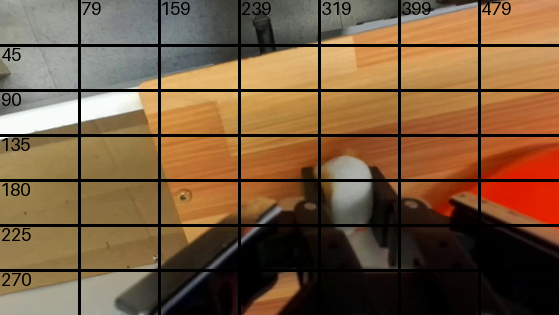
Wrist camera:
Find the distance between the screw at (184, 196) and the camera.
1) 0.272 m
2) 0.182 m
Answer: 2)
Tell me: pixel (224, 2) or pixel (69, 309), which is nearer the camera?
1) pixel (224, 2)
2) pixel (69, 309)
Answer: 2)
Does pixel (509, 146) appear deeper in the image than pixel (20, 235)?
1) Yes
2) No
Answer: 2)
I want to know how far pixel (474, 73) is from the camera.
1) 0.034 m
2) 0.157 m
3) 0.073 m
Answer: 2)
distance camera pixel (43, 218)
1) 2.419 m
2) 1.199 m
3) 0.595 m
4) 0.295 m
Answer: 4)
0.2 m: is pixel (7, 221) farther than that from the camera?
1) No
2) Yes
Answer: 2)
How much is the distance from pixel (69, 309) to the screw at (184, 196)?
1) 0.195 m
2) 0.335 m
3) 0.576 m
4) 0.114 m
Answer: 1)
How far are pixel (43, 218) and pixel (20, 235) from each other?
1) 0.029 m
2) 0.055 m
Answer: 1)
